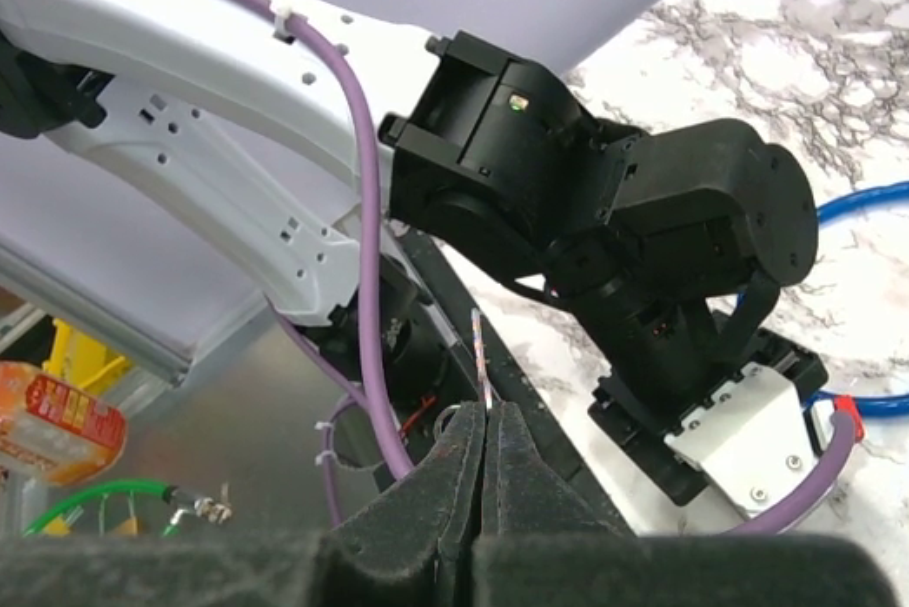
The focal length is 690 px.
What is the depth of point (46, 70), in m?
0.311
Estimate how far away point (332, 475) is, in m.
0.595
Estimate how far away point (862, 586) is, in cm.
3.2
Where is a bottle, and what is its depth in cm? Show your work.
Location: (25, 421)
Edge pixels: (18, 474), (52, 377)
Apparent span = √((52 − 18)² + (474 − 377)²) = 103 px
True span ≈ 10.8 cm
Distance from the camera = focal length × true span / apparent span = 690 × 10.8 / 103 = 72.3 cm
